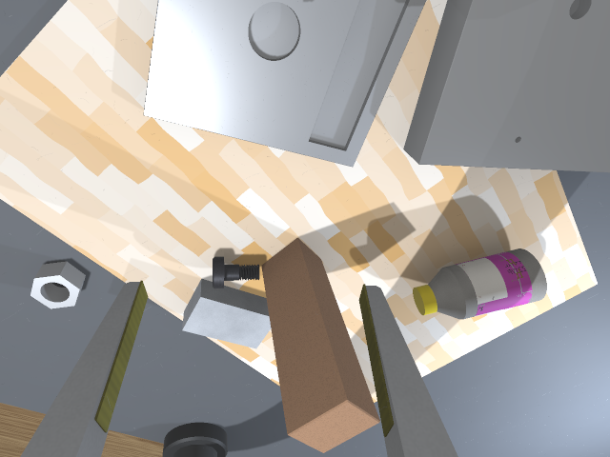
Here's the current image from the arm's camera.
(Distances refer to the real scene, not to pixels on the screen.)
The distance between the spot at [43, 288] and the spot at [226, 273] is 0.171 m.
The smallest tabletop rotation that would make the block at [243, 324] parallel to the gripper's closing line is 27°.
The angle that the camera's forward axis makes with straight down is 36°.
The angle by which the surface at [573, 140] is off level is 0°.
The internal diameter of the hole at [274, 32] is 0.037 m.
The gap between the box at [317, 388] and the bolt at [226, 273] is 0.004 m.
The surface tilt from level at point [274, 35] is 0°.
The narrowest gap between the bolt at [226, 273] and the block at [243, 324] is 0.009 m.
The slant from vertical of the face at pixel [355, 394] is 0°.
